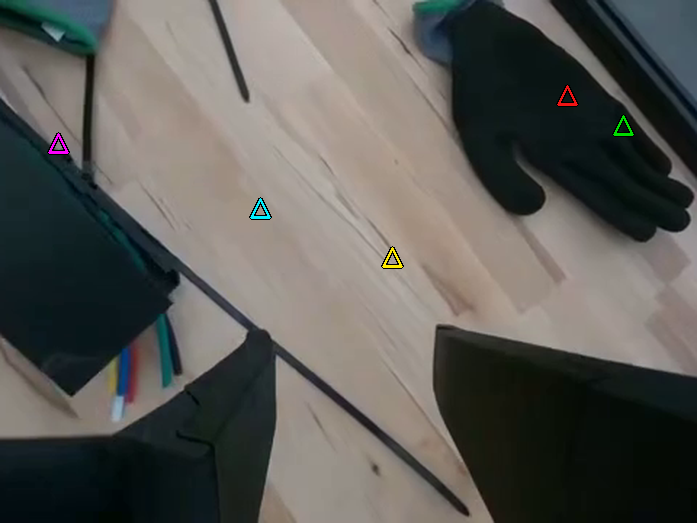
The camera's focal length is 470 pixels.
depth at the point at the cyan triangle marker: 27 cm
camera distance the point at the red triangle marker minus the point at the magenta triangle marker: 8 cm
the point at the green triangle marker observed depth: 33 cm
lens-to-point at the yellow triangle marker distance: 29 cm
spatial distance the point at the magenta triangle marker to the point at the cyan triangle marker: 12 cm
